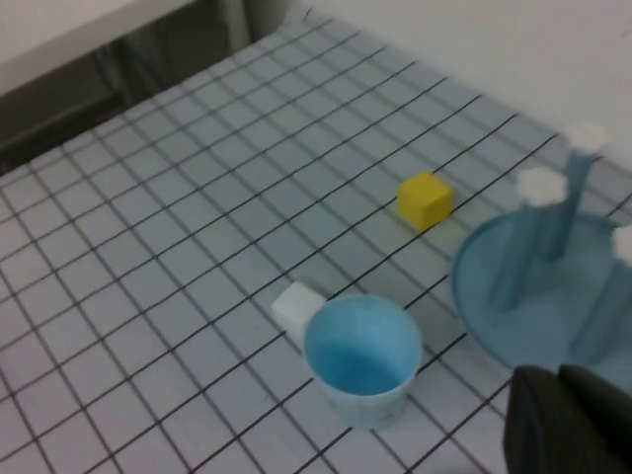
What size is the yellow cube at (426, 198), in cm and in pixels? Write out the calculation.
Actual size ≈ 5.1 cm
Endpoints: (400, 214), (448, 186)
Size in the image = √((448 − 400)² + (214 − 186)²) = 56 px
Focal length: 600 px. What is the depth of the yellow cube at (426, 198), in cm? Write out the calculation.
Depth = focal length × actual size ÷ size in the image = 600 × 5.1 ÷ 56 = 54.6 cm
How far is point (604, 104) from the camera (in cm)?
57.3
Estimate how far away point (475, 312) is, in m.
0.488
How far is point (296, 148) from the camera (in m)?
0.641
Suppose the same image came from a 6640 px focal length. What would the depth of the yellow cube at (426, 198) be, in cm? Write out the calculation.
Depth = focal length × actual size ÷ size in the image = 6640 × 5.1 ÷ 56 = 604.7 cm
